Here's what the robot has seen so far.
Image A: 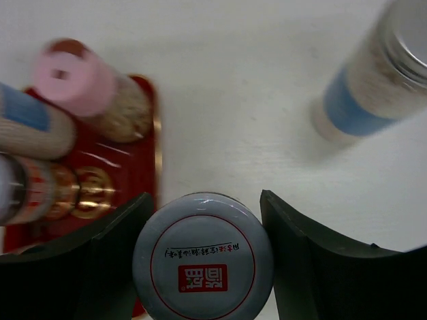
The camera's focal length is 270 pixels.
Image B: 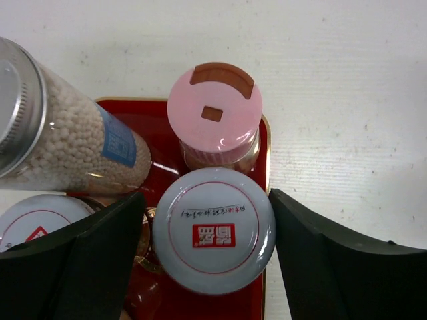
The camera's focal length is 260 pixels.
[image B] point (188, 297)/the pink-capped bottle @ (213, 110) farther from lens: Point (188, 297)
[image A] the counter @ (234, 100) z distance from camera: 28.2 cm
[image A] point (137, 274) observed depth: 10.0 cm
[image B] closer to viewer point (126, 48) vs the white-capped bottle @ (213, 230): The white-capped bottle @ (213, 230)
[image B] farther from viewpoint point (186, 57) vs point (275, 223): Point (186, 57)
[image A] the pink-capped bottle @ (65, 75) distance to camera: 18.3 cm
